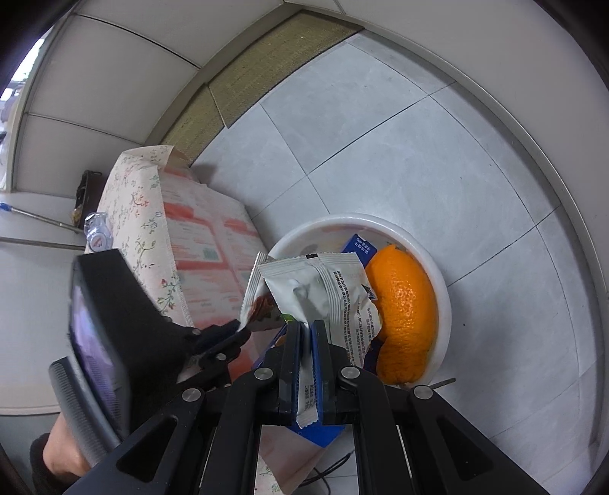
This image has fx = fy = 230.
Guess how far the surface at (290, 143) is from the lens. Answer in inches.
The surface at (290, 143) sits about 17.3 in away.

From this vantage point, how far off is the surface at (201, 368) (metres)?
0.150 m or so.

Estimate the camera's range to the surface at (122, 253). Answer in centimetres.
About 25.8 cm.

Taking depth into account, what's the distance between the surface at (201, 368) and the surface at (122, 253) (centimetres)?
About 23.2 cm apart.

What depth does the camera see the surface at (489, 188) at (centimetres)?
That's 26.1 cm.

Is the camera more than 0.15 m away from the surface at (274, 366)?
no

